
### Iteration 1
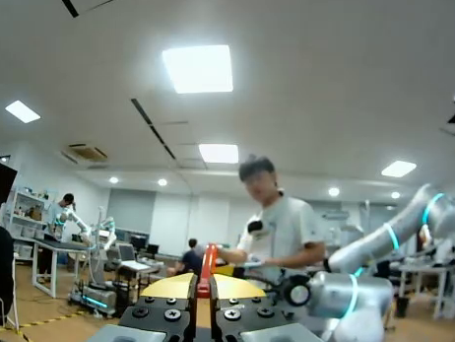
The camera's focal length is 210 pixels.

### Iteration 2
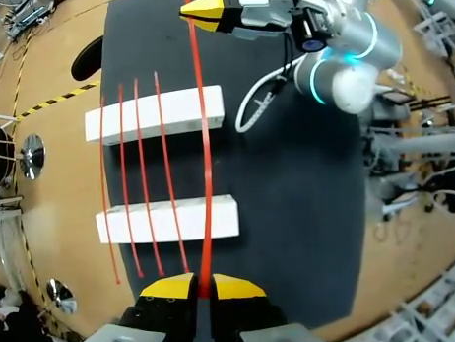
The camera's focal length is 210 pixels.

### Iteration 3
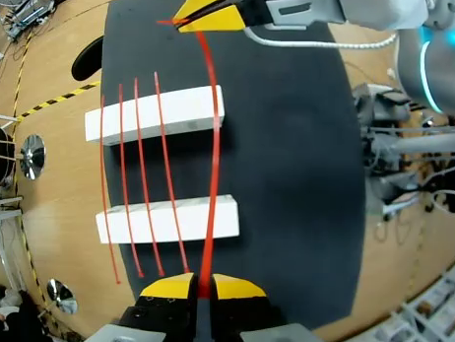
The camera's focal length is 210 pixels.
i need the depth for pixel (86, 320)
1.17 meters
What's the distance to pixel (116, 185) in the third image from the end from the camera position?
5.20 meters
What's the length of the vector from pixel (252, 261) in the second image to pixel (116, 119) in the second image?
0.45 meters
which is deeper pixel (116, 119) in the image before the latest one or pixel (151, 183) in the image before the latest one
Pixel (151, 183) in the image before the latest one
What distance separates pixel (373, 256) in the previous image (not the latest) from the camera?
1.34 meters
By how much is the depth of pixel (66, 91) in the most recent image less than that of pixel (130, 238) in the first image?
3.79 meters
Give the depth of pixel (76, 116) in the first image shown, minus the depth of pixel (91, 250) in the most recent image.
1.22 meters
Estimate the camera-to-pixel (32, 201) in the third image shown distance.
1.14 meters
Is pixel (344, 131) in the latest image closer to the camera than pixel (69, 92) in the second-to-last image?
Yep
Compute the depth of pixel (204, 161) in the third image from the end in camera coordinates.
3.92 meters
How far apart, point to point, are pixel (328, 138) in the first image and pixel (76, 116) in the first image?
3.73 meters
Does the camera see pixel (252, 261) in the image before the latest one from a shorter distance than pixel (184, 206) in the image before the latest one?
Nope
